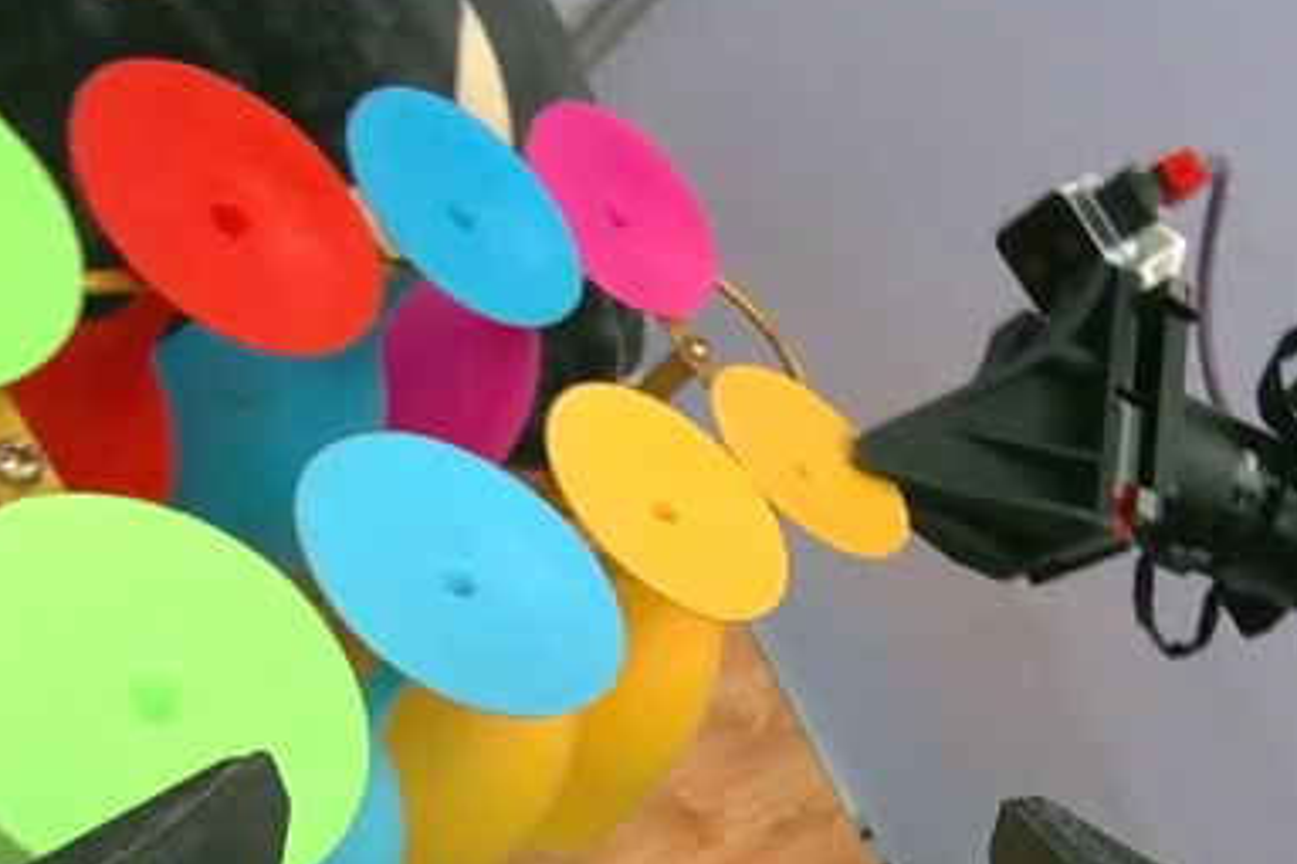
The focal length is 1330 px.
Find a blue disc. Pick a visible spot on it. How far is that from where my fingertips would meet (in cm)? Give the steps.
Where the fingertips would meet: pixel (630, 784), depth ≈ 14.9 cm
Blue disc: pixel (455, 198), depth ≈ 35.3 cm
Ahead = object depth - fingertip depth = 35.3 - 14.9 = 20.4 cm
Right of the fingertips ≈ -4.8 cm
Down from the fingertips ≈ -13.1 cm
Distance = sqrt(ahead^2 + right^2 + down^2) = sqrt(20.4^2 + (-4.8)^2 + (-13.1)^2) = 24.7 cm
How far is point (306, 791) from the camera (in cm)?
21.6
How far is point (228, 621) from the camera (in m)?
0.224
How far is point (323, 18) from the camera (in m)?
0.527
